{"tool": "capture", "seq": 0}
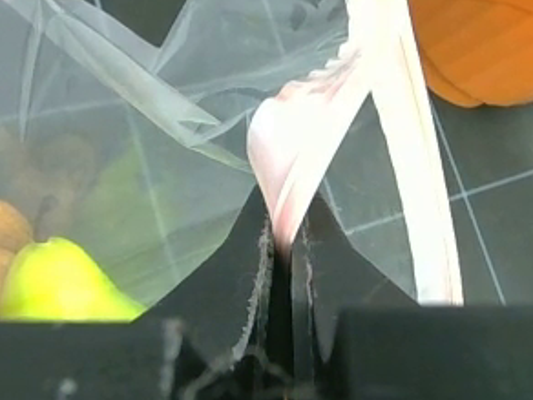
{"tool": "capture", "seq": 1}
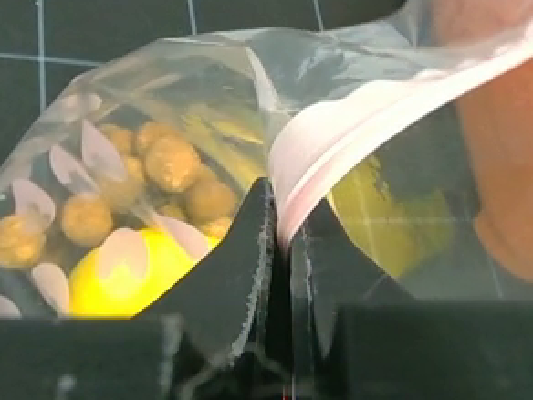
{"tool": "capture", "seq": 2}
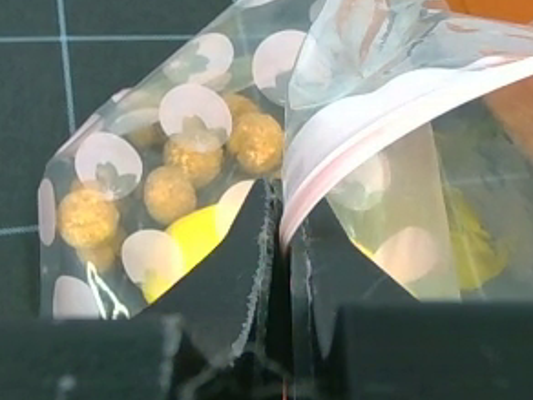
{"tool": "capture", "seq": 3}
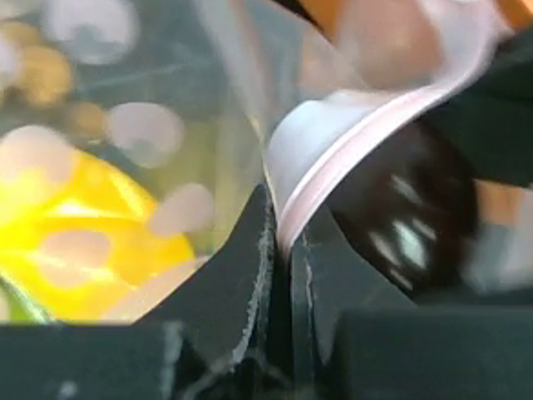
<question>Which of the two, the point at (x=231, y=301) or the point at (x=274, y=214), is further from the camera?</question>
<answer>point at (x=274, y=214)</answer>
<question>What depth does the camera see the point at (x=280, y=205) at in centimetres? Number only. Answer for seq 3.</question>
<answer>11.9</answer>
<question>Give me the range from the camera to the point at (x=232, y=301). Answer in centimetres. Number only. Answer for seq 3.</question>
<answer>9.1</answer>
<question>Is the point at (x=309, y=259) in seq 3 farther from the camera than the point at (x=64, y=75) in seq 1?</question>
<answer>no</answer>
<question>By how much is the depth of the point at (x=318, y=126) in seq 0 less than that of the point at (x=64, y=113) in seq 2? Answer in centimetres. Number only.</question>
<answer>25.2</answer>
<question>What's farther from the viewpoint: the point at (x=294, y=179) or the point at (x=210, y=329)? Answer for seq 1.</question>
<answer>point at (x=294, y=179)</answer>
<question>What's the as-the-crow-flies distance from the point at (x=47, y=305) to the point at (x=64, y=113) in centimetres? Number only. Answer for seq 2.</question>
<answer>10.2</answer>
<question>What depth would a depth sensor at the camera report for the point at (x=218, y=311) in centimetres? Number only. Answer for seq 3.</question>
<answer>8.9</answer>
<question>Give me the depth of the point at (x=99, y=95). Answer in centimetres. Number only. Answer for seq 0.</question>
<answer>36.9</answer>
